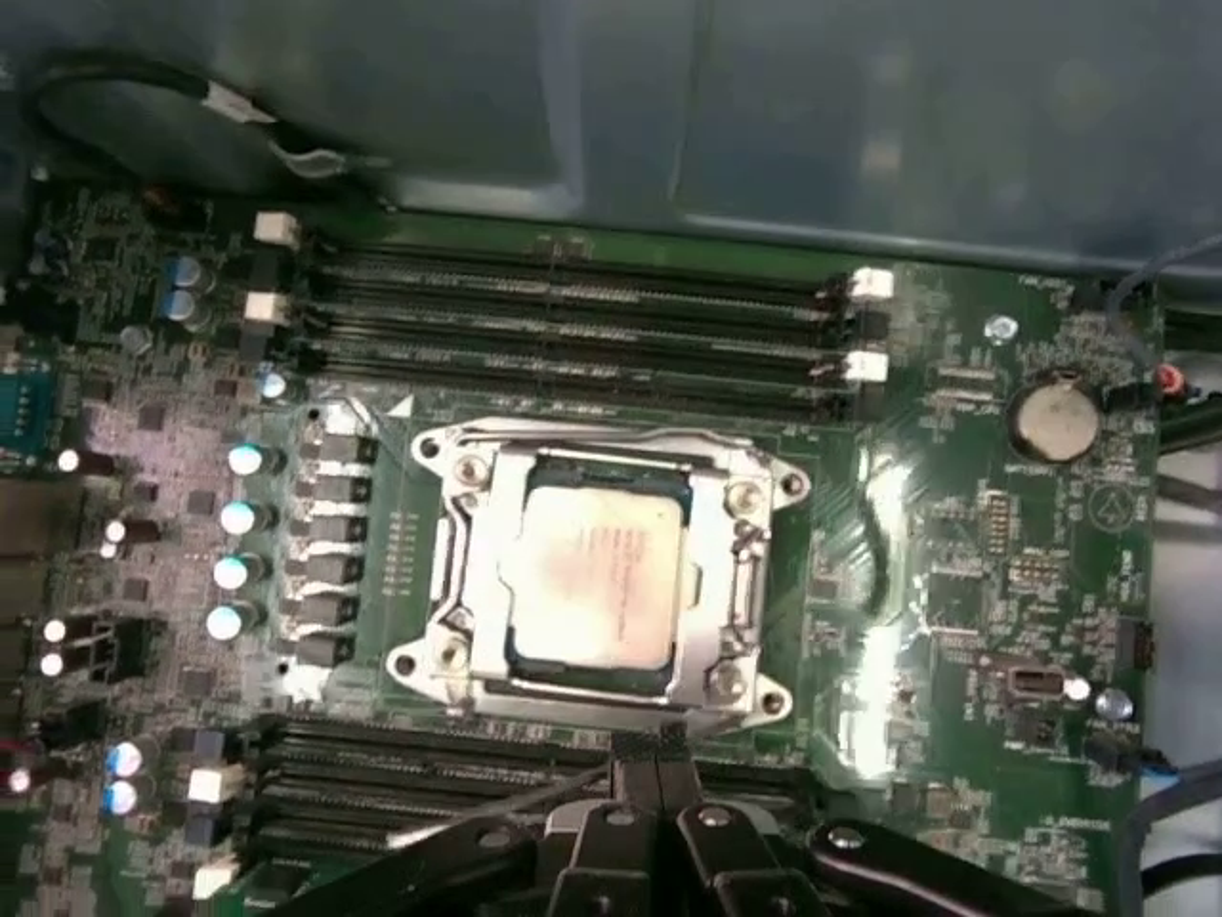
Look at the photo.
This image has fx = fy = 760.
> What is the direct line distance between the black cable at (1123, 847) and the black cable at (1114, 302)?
13.2 cm
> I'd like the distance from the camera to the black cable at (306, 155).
17.8 cm
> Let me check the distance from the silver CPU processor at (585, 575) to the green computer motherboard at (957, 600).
9.6 cm
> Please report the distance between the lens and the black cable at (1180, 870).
19.3 cm
